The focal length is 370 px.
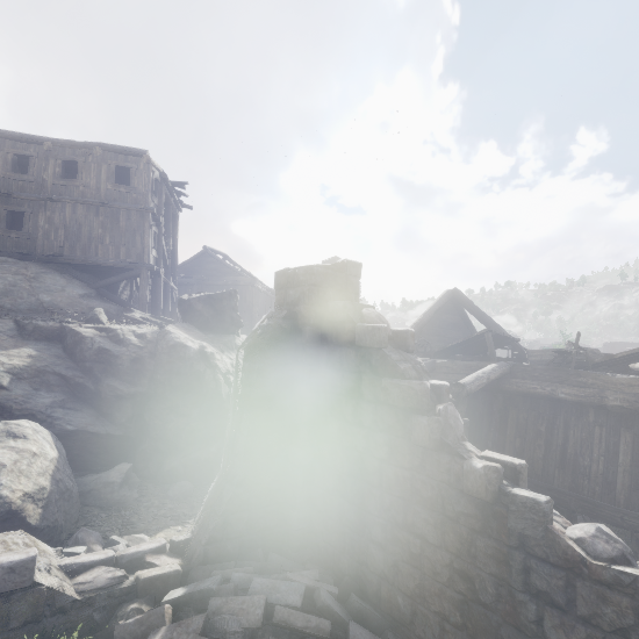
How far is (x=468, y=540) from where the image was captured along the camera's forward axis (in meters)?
4.31

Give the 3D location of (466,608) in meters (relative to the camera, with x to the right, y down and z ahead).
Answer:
(1.75, 3.45, 4.23)

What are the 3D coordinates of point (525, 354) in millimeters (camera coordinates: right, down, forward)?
(6323, 1120, 11266)

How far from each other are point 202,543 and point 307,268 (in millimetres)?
4887

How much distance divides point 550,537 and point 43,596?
5980 millimetres

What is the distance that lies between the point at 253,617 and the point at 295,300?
15.9ft

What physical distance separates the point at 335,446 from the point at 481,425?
6.09 m

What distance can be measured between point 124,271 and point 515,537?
838 inches

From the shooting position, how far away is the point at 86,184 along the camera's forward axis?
18600 millimetres

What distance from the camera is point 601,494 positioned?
8109 mm

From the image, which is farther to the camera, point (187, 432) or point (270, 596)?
point (187, 432)

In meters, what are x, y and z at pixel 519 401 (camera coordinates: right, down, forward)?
(5.33, 2.20, 9.70)

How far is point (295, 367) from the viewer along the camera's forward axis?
6.81 meters

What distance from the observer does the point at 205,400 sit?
1201 cm

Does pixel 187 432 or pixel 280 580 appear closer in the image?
pixel 280 580

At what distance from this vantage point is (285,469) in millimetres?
6625

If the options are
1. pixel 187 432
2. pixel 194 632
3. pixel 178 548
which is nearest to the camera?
pixel 194 632

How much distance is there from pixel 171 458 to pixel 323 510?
23.5 feet

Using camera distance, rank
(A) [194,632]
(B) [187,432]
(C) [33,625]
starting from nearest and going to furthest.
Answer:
1. (A) [194,632]
2. (C) [33,625]
3. (B) [187,432]

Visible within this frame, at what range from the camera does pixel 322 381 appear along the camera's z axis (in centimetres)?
661

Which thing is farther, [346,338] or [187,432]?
[187,432]

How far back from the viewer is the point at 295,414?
6.64m

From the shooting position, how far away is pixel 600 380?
852cm
